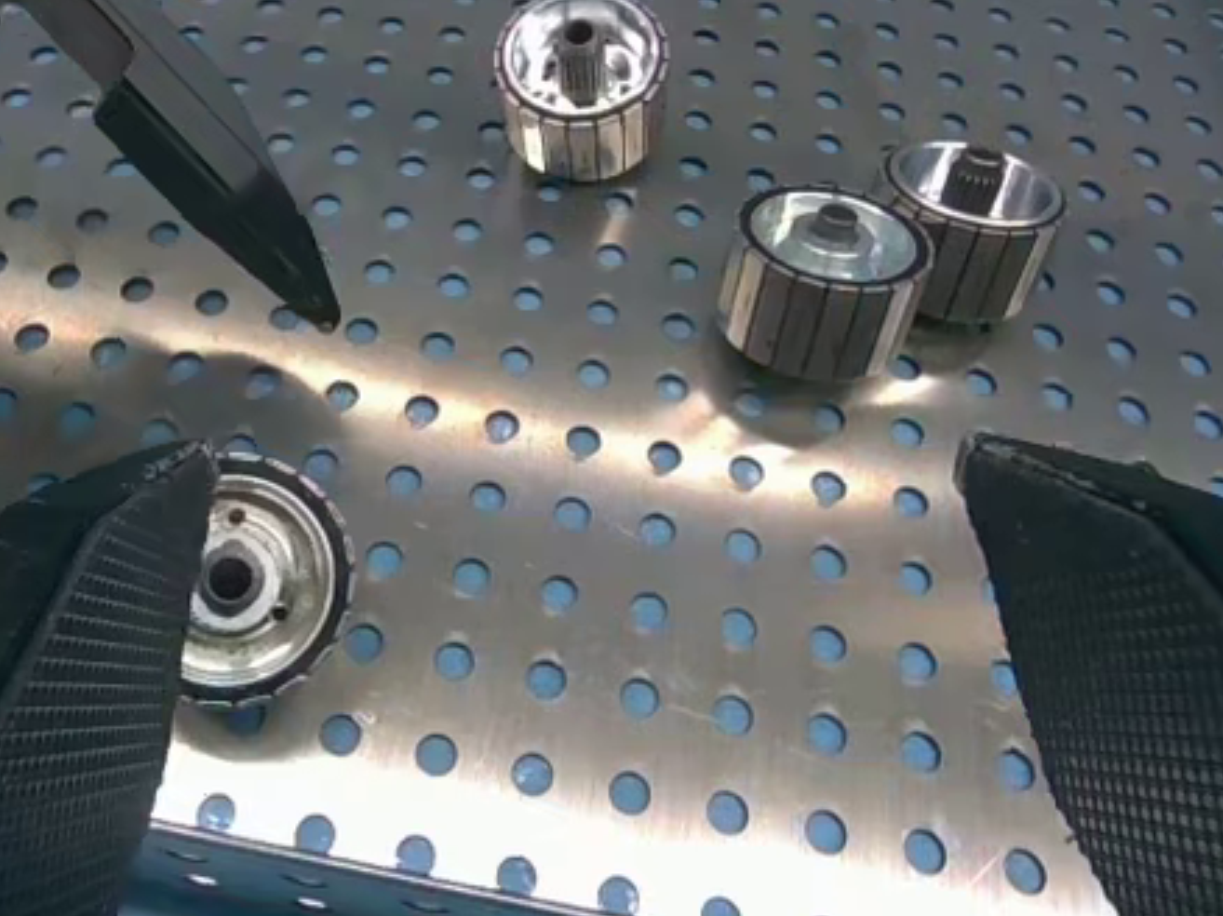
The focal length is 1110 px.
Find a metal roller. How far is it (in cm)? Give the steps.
Pixel: (825, 272)
Edges: (730, 260), (913, 310)
Apparent size = sqrt((913 - 730)^2 + (310 - 260)^2) = 190 px
True size: about 3.4 cm
Depth = focal length * true size / apparent size = 1110 * 3.4 / 190 = 19.9 cm
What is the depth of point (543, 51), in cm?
24.0
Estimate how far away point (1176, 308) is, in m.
0.242
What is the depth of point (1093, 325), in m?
0.235
